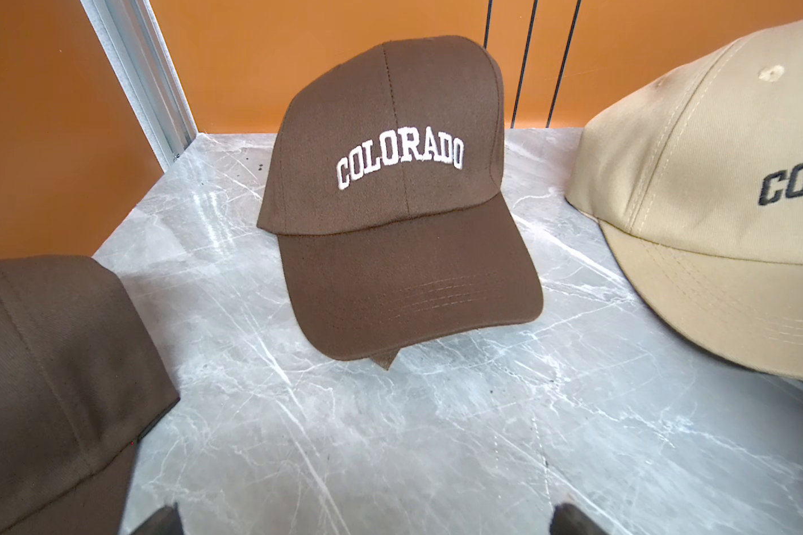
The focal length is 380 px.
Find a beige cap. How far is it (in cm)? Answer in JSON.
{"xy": [749, 180], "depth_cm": 20.2}
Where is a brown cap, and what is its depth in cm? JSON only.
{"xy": [408, 265], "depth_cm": 21.1}
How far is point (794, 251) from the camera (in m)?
0.201
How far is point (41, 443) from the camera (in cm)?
15.5
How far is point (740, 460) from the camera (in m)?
0.163
